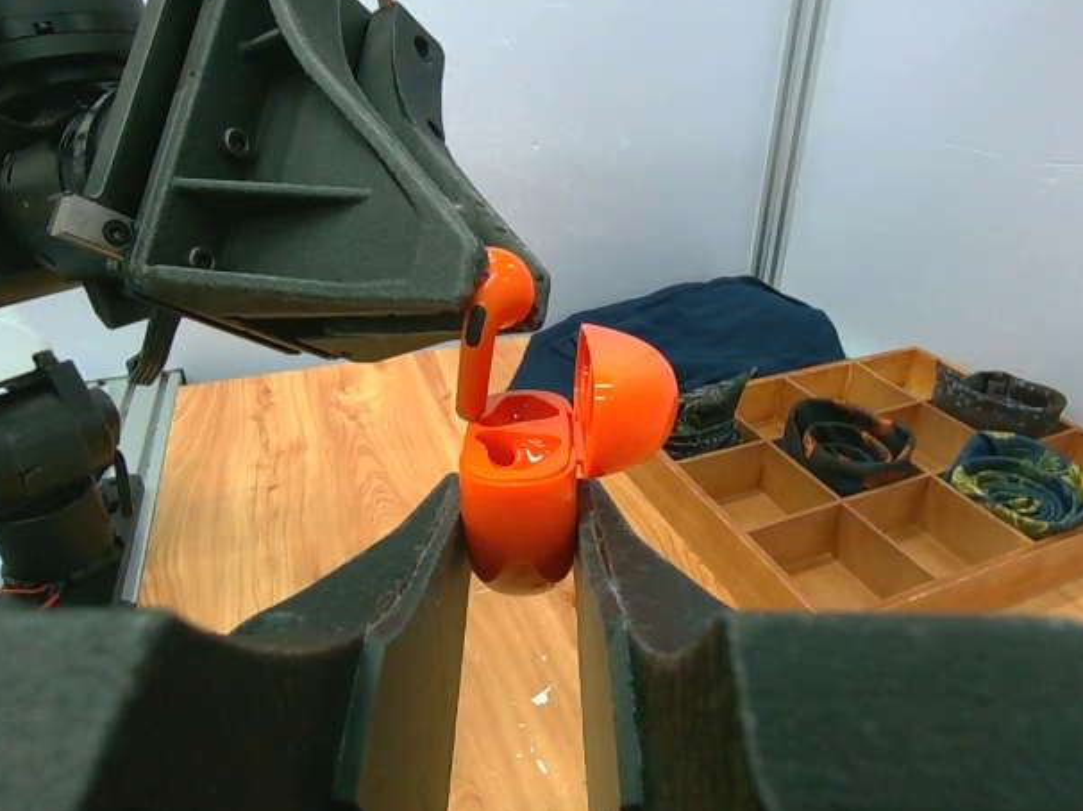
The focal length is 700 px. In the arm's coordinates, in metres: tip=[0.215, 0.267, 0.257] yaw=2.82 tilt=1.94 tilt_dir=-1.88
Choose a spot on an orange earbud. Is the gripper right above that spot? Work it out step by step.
Orange earbud: at (501, 300)
Going straight down, the gripper lands at: (524, 493)
Error right in the image ≈ -0.005 m
Error up in the image ≈ -0.003 m
Image right, in the arm's axes = (cos(yaw), sin(yaw)) = (cos(2.82), sin(2.82)) = (-0.949, 0.316)
Image up, in the arm's axes = (-sin(yaw), cos(yaw)) = (-0.316, -0.949)
Move = error right * image right + error up * image up = -0.005 * (-0.949, 0.316) + (-0.003) * (-0.316, -0.949) = (0.006, 0.001) m
Goal = tip + move = (0.215, 0.267) + (0.006, 0.001) = (0.221, 0.268) m
Distance to move = sqrt(0.006^2 + 0.001^2) = 0.006 m
Lined up (within 0.02 m)? 0.006 < 0.02, so yes
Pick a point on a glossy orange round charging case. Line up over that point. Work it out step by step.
Glossy orange round charging case: at (533, 443)
Going straight down, the gripper lands at: (524, 493)
Error right in the image ≈ 0.002 m
Error up in the image ≈ -0.017 m (measured in the arm's xy plane; from this camera angle, the point appears above the landing spot)
Image right, in the arm's axes = (cos(yaw), sin(yaw)) = (cos(2.82), sin(2.82)) = (-0.949, 0.316)
Image up, in the arm's axes = (-sin(yaw), cos(yaw)) = (-0.316, -0.949)
Move = error right * image right + error up * image up = 0.002 * (-0.949, 0.316) + (-0.017) * (-0.316, -0.949) = (0.003, 0.017) m
Goal = tip + move = (0.215, 0.267) + (0.003, 0.017) = (0.218, 0.284) m
Distance to move = sqrt(0.003^2 + 0.017^2) = 0.017 m
Already lined up (within 0.02 m)? 0.017 < 0.02, so yes
